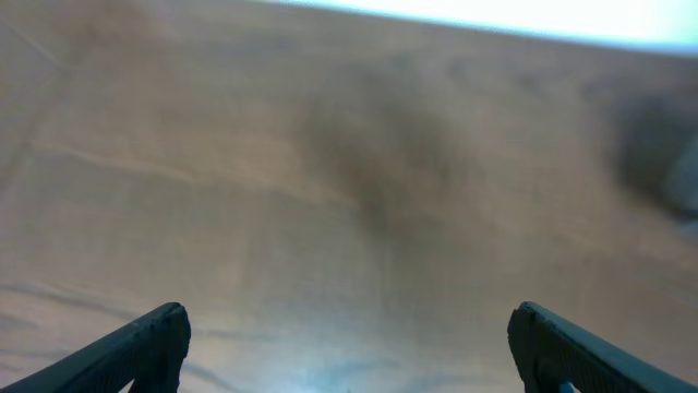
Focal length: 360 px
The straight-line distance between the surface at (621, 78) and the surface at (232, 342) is 68.1cm.
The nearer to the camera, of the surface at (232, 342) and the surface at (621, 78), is the surface at (232, 342).
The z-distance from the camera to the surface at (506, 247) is 46.2cm.
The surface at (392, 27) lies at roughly 58.6cm from the camera.
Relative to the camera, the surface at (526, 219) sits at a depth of 47.3cm.
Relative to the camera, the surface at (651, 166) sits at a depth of 49.6cm.
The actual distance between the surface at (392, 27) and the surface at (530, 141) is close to 28.7cm.
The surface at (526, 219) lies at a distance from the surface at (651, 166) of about 20.6cm.
